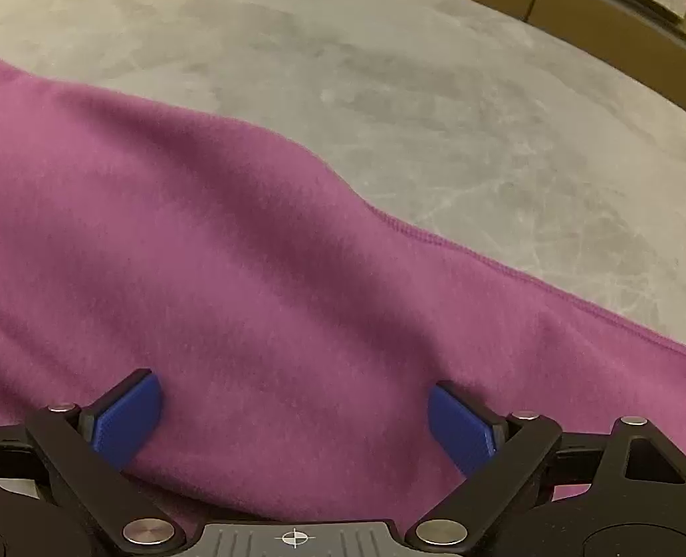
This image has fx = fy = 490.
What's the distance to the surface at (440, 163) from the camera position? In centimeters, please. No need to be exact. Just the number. 26
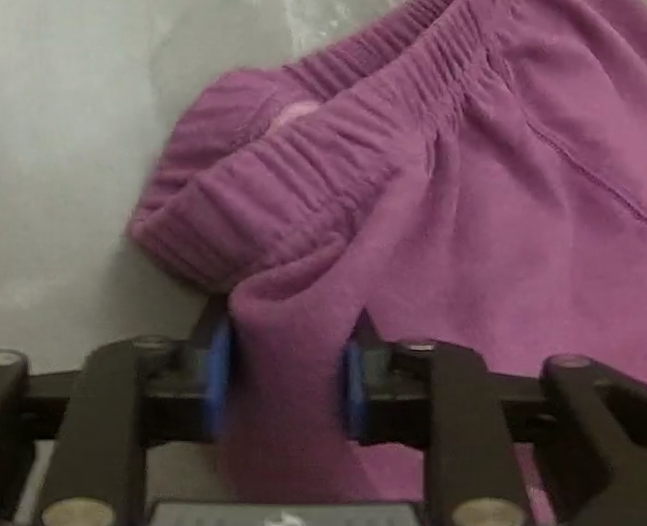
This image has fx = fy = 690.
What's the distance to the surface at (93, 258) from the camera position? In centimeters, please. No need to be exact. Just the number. 18
